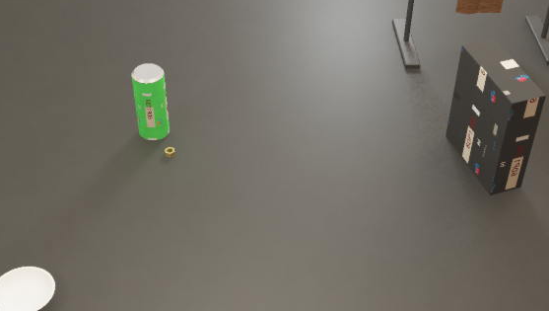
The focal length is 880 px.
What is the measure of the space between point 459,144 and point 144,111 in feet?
1.79

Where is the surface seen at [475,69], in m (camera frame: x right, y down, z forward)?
(0.325, -0.139, 1.415)

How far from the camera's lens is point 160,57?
174.2 cm

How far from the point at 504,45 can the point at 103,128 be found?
2.673 feet

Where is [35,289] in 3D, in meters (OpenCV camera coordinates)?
(-0.349, 0.196, 1.310)

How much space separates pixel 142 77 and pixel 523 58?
0.77 meters

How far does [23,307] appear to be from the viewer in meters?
1.29

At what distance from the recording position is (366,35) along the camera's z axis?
5.927 feet

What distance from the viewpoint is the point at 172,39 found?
1787 mm

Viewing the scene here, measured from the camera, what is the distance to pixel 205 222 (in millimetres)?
1416

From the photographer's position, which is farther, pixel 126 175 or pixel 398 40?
pixel 398 40

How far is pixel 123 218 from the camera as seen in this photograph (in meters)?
1.42

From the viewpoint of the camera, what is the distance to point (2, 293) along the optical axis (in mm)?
1300

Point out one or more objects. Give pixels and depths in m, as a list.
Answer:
- bowl [23,291]: 1.307 m
- can [151,102]: 1.498 m
- box [494,116]: 1.389 m

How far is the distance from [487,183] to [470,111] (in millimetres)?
124

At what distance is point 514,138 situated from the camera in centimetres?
138.7
